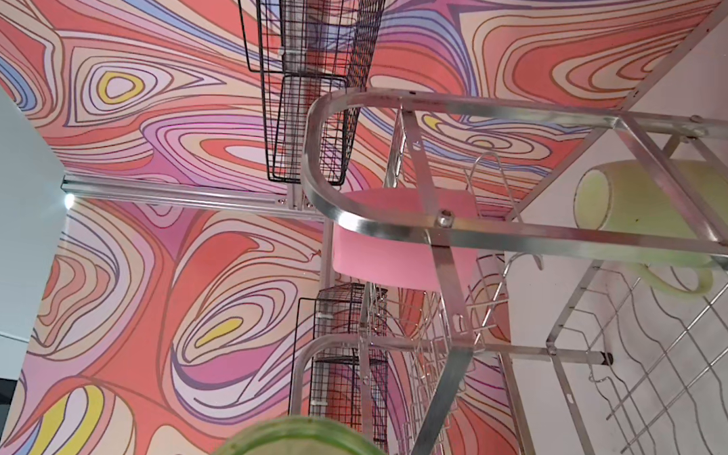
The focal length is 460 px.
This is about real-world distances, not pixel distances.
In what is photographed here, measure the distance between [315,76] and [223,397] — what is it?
1.926ft

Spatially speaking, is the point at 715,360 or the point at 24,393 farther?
the point at 24,393

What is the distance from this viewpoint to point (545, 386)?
77.0cm

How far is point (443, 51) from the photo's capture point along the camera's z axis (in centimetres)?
61.4

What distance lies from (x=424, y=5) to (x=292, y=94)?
20.3cm

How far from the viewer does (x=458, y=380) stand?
22.9cm

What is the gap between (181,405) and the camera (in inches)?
32.86

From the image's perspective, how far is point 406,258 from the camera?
1.104ft

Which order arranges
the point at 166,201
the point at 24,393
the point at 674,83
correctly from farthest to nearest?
the point at 166,201
the point at 24,393
the point at 674,83

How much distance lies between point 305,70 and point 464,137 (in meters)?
0.315

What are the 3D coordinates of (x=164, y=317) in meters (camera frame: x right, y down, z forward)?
(-0.400, 0.169, 0.887)

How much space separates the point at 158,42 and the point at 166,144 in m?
0.248

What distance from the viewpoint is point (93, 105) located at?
74.9 centimetres

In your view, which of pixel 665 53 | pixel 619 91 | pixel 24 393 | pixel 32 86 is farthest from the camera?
pixel 24 393

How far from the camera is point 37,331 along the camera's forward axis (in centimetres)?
84.2

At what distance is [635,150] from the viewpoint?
37.3cm

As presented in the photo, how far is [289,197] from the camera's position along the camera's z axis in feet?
3.076

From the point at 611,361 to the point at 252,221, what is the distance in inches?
27.83

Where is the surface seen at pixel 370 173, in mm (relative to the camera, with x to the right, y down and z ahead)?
(8, -98, 895)

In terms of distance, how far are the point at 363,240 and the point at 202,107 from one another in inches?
20.71

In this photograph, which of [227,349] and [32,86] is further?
[227,349]

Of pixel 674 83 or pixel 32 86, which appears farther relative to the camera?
pixel 32 86

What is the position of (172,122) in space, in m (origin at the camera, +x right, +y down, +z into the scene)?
(-0.339, -0.173, 0.784)
